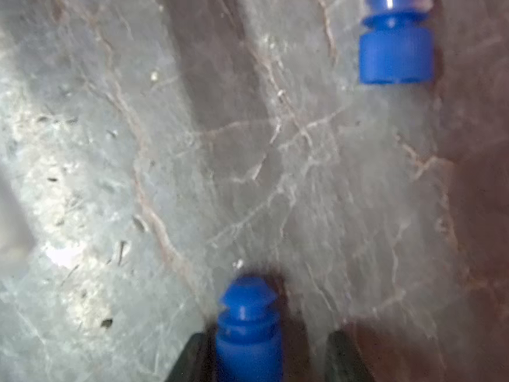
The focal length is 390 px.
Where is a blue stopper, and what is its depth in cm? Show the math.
Position in the image: (249, 334)
Endpoints: (215, 338), (281, 335)
Apparent size = √((281 - 215)² + (338 - 335)²) = 66 px
Physical size ≈ 1.5 cm
Distance = focal length · physical size / apparent size = 390 · 1.5 / 66 = 8.9 cm
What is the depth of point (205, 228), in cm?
9.7
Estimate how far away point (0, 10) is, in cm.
9.2
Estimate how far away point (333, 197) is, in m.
0.097
